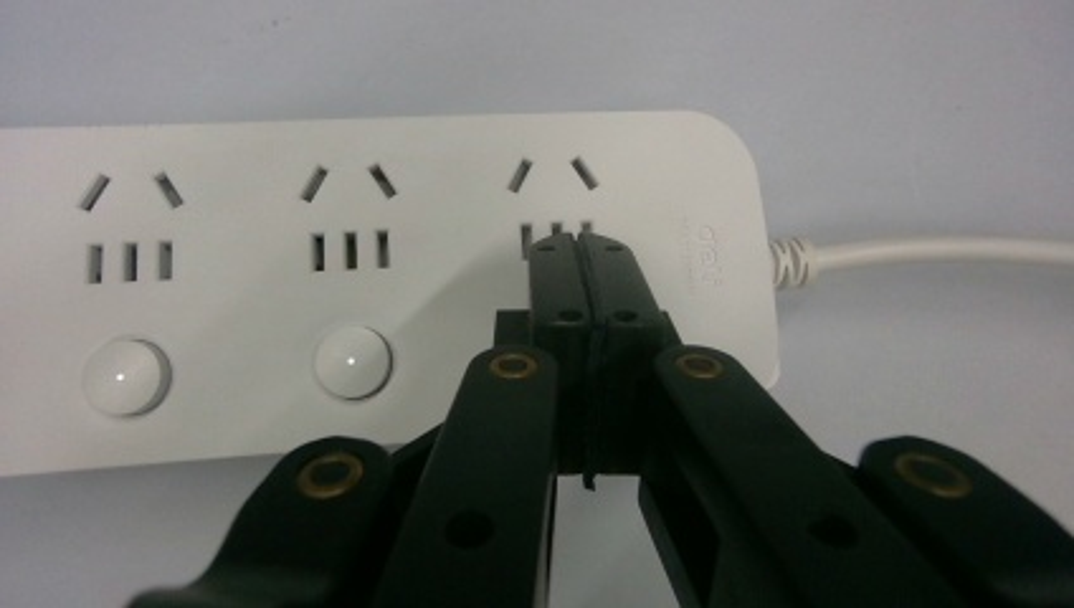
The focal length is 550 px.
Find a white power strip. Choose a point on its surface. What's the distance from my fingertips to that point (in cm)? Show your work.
Where the fingertips would meet: pixel (561, 280), depth ~ 10.8 cm
White power strip: pixel (262, 272), depth ~ 11.1 cm
Forward = object depth - fingertip depth = 11.1 - 10.8 = 0.3 cm
Right of the fingertips ~ -6.0 cm
Down from the fingertips ~ -0.2 cm
Distance = sqrt(forward**2 + right**2 + down**2) = sqrt(0.3**2 + (-6.0)**2 + (-0.2)**2) = 6.0 cm
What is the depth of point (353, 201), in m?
0.115
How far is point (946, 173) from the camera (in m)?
0.162
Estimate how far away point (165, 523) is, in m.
0.132
